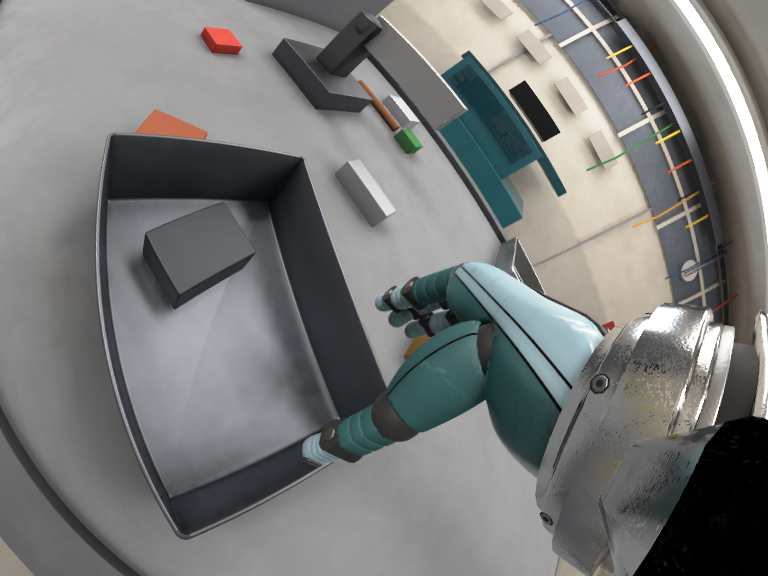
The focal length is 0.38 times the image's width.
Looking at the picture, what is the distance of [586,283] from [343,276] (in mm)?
4106

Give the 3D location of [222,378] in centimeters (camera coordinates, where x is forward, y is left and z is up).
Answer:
(17.6, 11.3, -6.3)

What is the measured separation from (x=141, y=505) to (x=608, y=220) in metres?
4.125

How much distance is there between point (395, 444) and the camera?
26.6 centimetres

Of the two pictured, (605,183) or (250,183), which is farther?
(605,183)

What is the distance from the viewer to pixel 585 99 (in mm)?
2309

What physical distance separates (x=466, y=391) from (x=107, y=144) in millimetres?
216

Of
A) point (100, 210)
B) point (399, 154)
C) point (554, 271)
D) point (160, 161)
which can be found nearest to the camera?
point (100, 210)

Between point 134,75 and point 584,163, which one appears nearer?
point 134,75

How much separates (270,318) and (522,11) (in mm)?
4161

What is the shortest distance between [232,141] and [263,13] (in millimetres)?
508

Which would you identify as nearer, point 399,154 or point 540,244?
point 399,154

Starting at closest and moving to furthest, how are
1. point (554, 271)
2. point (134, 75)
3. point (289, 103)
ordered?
1. point (134, 75)
2. point (289, 103)
3. point (554, 271)

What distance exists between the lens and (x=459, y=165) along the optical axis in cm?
80.2

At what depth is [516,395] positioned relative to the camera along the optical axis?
0.194ft

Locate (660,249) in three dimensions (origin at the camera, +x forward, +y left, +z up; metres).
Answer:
(2.566, -3.596, 0.501)

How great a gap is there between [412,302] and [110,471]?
0.702 feet

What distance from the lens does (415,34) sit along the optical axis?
2730 mm

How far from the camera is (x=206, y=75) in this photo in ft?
0.832

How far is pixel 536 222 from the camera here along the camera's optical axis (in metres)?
3.270

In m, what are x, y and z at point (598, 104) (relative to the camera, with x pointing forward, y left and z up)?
(2.257, -2.483, 2.124)

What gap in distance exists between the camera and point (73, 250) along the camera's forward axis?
118 millimetres

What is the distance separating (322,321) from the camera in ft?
0.746
